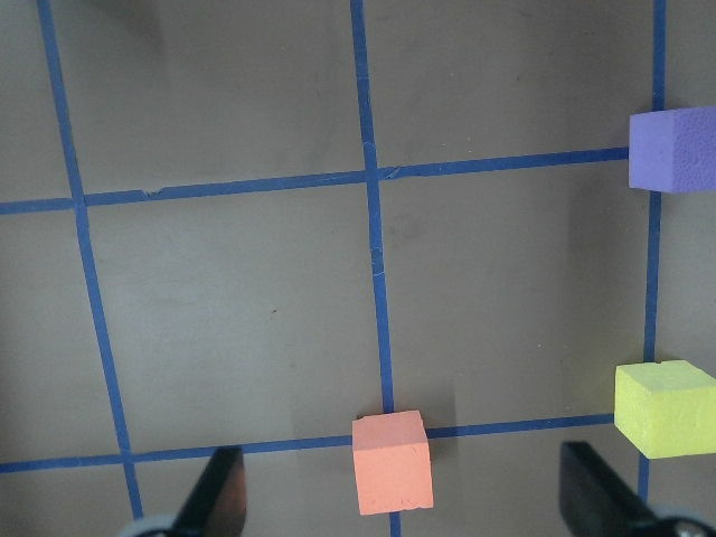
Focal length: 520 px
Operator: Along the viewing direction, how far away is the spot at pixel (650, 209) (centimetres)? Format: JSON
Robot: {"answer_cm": 43.9}
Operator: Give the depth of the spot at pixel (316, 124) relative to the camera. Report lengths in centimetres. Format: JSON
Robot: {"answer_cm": 42.2}
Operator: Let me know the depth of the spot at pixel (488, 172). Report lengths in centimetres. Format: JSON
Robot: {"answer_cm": 43.1}
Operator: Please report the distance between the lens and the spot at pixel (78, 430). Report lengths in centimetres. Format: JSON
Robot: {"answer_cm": 47.6}
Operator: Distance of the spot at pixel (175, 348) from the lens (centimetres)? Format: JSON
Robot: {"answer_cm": 46.1}
